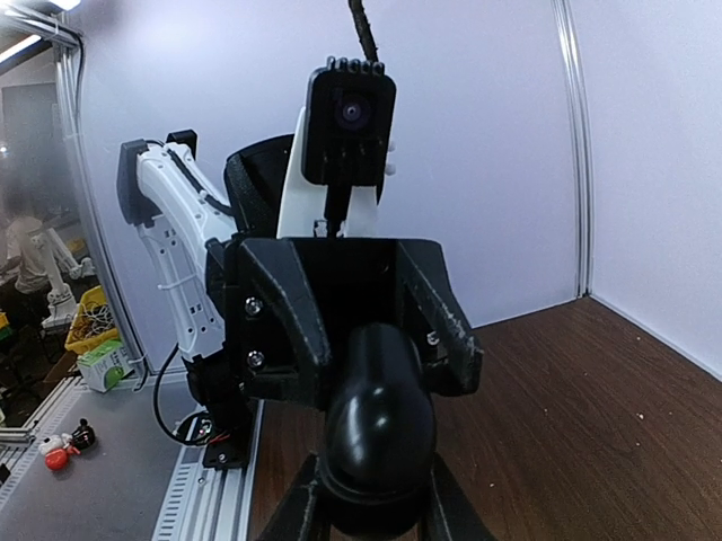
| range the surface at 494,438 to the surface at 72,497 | 630 mm |
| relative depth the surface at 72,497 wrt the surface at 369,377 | 306 mm |
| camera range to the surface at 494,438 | 449 mm |
